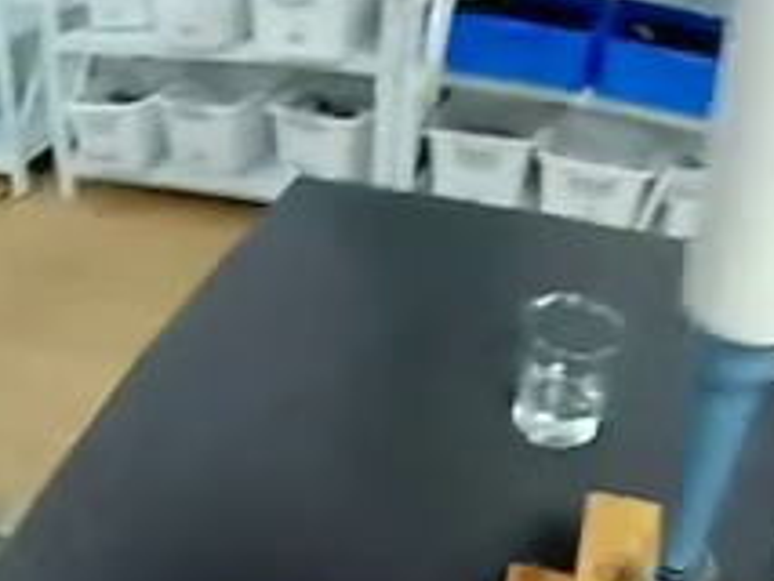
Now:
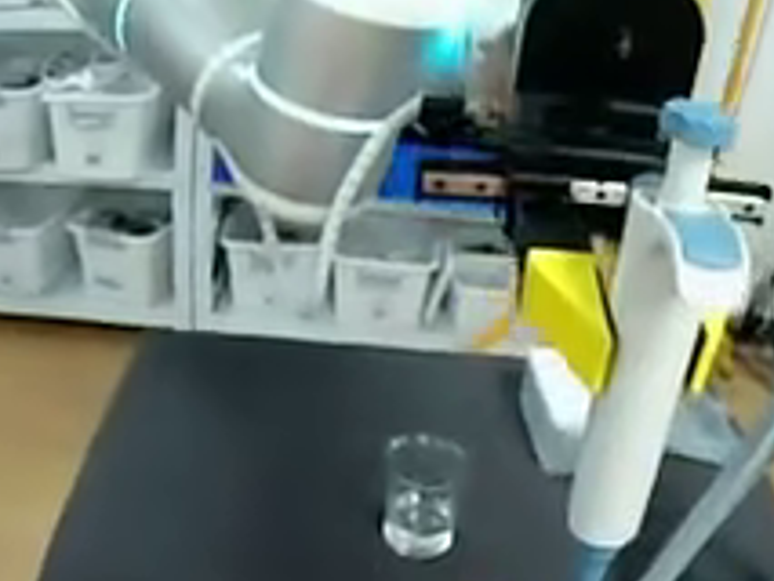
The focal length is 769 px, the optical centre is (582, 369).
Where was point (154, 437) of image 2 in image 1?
[275, 281]
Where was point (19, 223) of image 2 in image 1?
[216, 101]
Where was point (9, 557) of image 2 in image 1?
hidden
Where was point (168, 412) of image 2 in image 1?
[296, 257]
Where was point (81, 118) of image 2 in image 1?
out of view
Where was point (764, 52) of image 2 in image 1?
out of view
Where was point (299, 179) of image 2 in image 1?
out of view
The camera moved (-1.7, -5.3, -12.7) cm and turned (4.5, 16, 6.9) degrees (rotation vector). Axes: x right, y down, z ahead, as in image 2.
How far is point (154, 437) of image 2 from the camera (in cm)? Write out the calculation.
In image 1: (275, 281)
Lens distortion: too large to triangulate
Depth: about 64.1 cm
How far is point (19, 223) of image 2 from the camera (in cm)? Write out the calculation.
In image 1: (216, 101)
Lens distortion: too large to triangulate
Depth: about 173.2 cm
